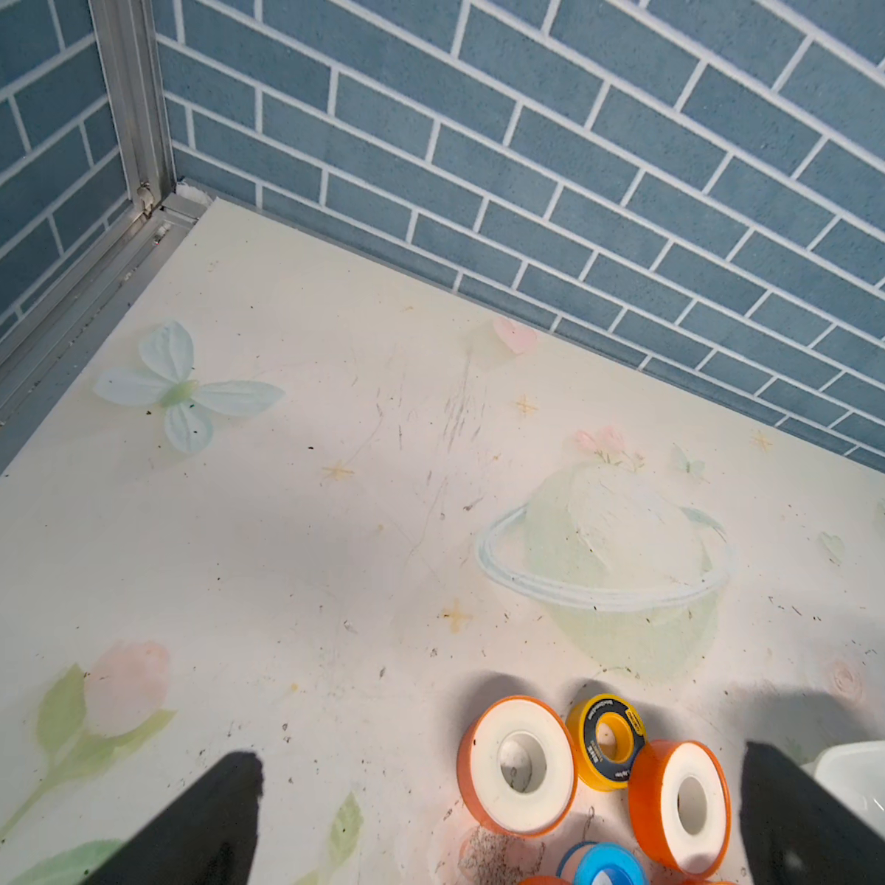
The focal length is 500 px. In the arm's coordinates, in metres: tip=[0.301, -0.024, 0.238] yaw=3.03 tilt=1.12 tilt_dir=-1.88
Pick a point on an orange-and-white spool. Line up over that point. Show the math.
Orange-and-white spool: pixel (515, 748)
Where the gripper would land: (334, 818)
Error right in the image ≈ 0.111 m
Error up in the image ≈ 0.038 m
Image right, in the arm's axes = (cos(yaw), sin(yaw)) = (cos(3.03), sin(3.03)) = (-0.994, 0.111)
Image up, in the arm's axes = (-sin(yaw), cos(yaw)) = (-0.111, -0.994)
Move = error right · image right + error up · image up = 0.111 · (-0.994, 0.111) + 0.038 · (-0.111, -0.994) = (-0.115, -0.025) m
New position = tip + move = (0.301, -0.024) + (-0.115, -0.025) = (0.186, -0.049) m
Length of the move = √((-0.115)² + (-0.025)²) = 0.118 m
Already lined up (within 0.02 m)? 0.118 ≥ 0.02, so no
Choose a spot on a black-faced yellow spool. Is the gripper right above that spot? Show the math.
Black-faced yellow spool: pixel (604, 723)
Where the gripper would land: (334, 818)
Error right in the image ≈ 0.178 m
Error up in the image ≈ 0.055 m
Image right, in the arm's axes = (cos(yaw), sin(yaw)) = (cos(3.03), sin(3.03)) = (-0.994, 0.111)
Image up, in the arm's axes = (-sin(yaw), cos(yaw)) = (-0.111, -0.994)
Move = error right · image right + error up · image up = 0.178 · (-0.994, 0.111) + 0.055 · (-0.111, -0.994) = (-0.183, -0.035) m
New position = tip + move = (0.301, -0.024) + (-0.183, -0.035) = (0.118, -0.059) m
Length of the move = √((-0.183)² + (-0.035)²) = 0.186 m
Lined up (within 0.02 m)? 0.186 ≥ 0.02, so no
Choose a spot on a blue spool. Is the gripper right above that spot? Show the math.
Blue spool: pixel (609, 858)
Where the gripper would land: (334, 818)
Error right in the image ≈ 0.162 m
Error up in the image ≈ -0.019 m
Image right, in the arm's axes = (cos(yaw), sin(yaw)) = (cos(3.03), sin(3.03)) = (-0.994, 0.111)
Image up, in the arm's axes = (-sin(yaw), cos(yaw)) = (-0.111, -0.994)
Move = error right · image right + error up · image up = 0.162 · (-0.994, 0.111) + (-0.019) · (-0.111, -0.994) = (-0.159, 0.037) m
New position = tip + move = (0.301, -0.024) + (-0.159, 0.037) = (0.142, 0.013) m
Length of the move = √((-0.159)² + 0.037²) = 0.163 m
Lined up (within 0.02 m)? 0.163 ≥ 0.02, so no
